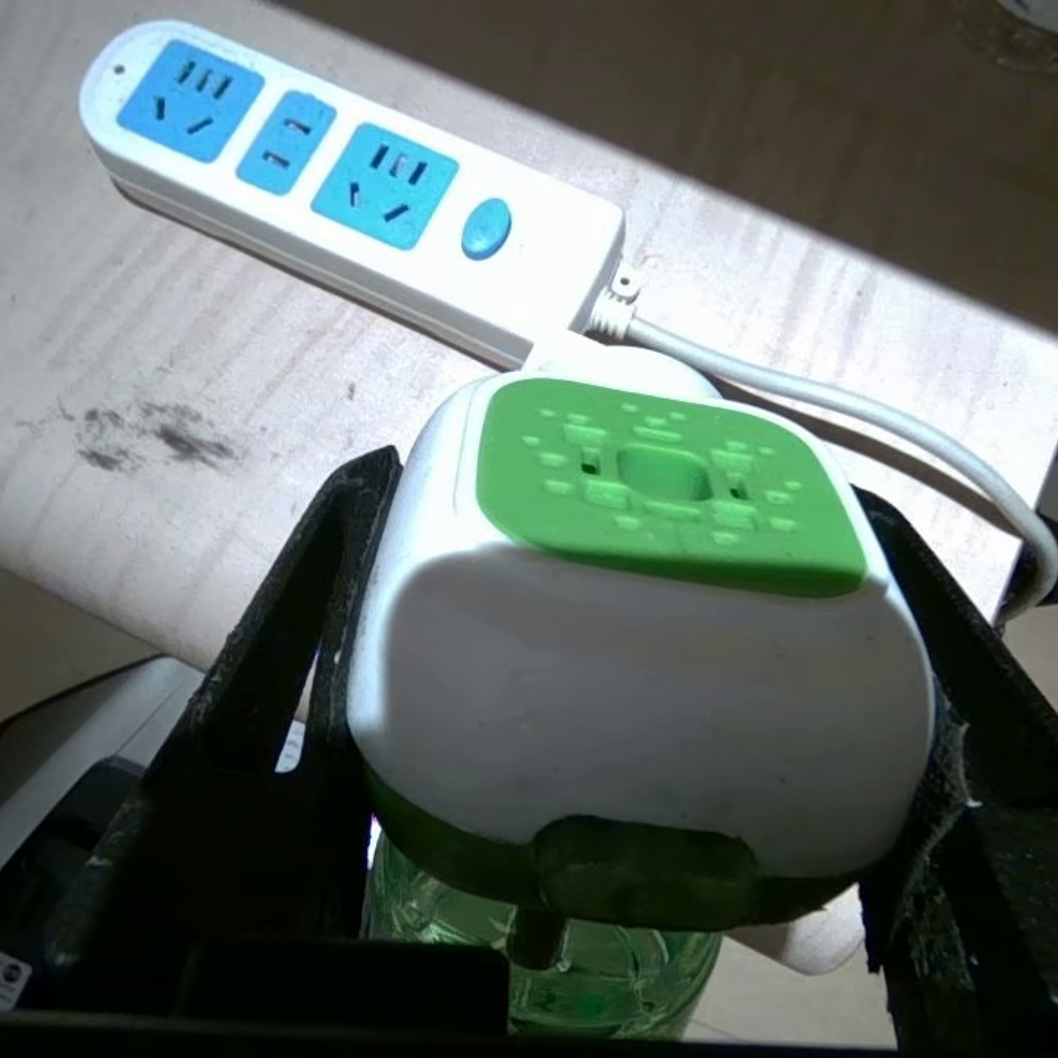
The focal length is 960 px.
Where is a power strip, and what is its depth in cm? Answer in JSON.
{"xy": [281, 163], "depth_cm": 27.4}
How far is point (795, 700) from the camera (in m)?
0.076
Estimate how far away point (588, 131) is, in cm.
30.7
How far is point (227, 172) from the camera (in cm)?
27.3
